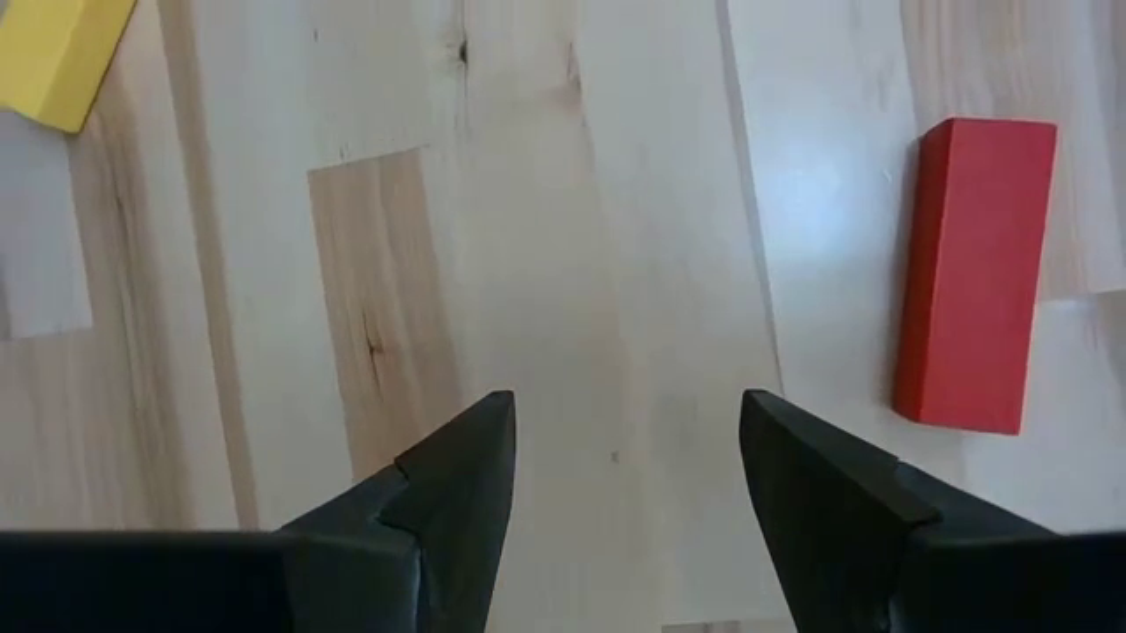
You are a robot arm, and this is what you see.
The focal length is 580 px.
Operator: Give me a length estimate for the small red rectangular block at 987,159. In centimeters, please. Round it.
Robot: 7 centimeters.
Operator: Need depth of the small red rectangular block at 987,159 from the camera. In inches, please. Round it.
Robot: Around 5 inches.
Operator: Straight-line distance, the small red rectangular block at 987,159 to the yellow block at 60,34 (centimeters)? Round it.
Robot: 26 centimeters
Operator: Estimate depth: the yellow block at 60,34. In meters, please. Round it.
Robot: It's roughly 0.17 meters from the lens.
